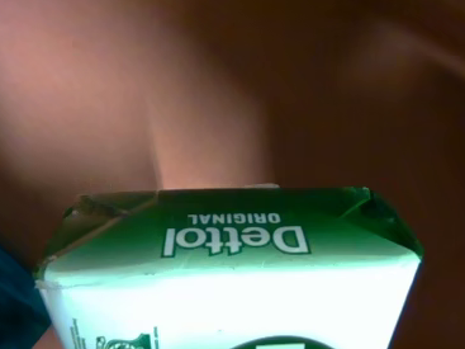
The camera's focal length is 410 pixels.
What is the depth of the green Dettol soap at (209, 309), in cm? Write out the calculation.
Physical size ≈ 5.1 cm
Opposite edges: (48, 309), (401, 309)
Size in pixels = 401 - 48 = 353 px
Depth = focal length · physical size / size in pixels = 410 · 5.1 / 353 = 5.9 cm
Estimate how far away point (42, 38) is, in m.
0.14
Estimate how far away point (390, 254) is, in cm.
5.8
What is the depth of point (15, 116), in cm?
14.6
